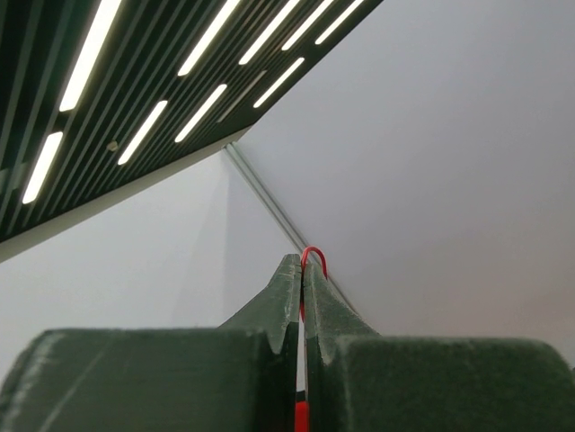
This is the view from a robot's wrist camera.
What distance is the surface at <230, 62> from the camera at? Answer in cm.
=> About 380.9 cm.
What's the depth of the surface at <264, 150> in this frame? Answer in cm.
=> About 109.0 cm.
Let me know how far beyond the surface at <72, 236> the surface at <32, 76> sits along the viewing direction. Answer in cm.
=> About 139.4 cm.
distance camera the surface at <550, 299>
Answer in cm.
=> About 84.9 cm.
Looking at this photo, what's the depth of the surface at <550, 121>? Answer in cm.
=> About 70.7 cm.
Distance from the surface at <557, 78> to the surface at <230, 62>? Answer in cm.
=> About 352.9 cm.
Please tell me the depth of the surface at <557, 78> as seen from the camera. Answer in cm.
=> About 67.4 cm.
